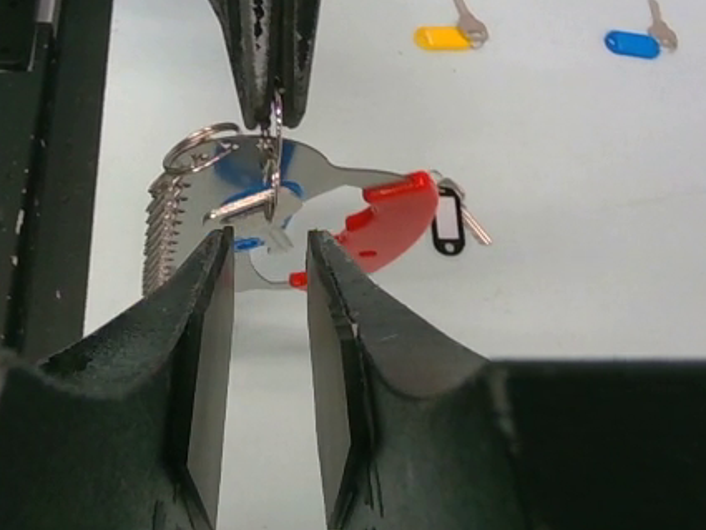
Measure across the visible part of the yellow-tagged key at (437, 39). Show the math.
Physical span: about 4.3 cm
Opposite edges: (414, 39), (467, 39)
Span in pixels = 467 - 414 = 53 px
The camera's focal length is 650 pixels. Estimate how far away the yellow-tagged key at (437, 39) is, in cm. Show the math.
Depth = focal length * physical span / span in pixels = 650 * 4.3 / 53 = 52.7 cm
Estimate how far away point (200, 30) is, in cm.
47.5
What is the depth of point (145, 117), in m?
0.437
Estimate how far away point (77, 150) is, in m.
0.421
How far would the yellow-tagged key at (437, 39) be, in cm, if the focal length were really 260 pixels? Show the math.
Depth = focal length * physical span / span in pixels = 260 * 4.3 / 53 = 21.1 cm
